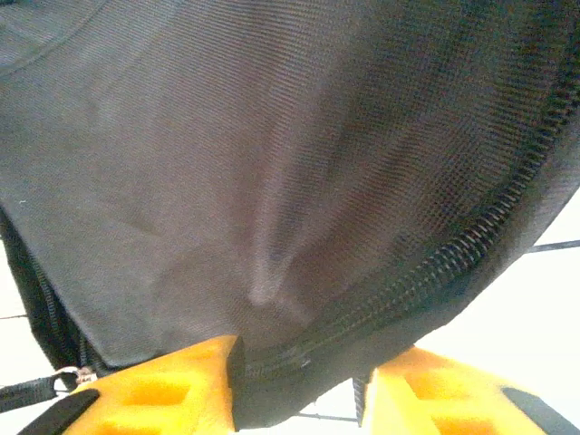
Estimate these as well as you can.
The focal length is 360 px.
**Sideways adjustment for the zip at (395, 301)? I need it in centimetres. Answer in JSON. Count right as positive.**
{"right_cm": 2.2}

